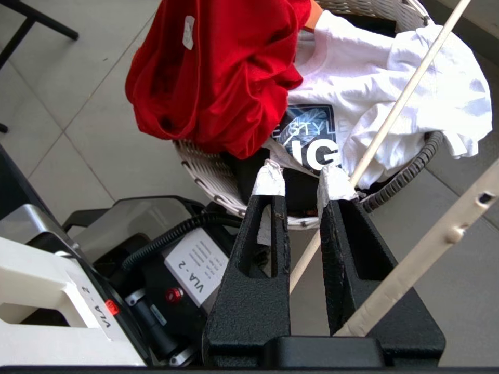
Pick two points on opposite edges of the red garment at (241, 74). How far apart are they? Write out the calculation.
Physical size ≈ 20.4 cm
Opposite edges: (132, 62), (301, 82)
Size in the image = √((301 - 132)² + (82 - 62)²) = 170 px
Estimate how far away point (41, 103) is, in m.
1.100
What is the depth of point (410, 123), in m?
0.346
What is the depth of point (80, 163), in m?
1.015
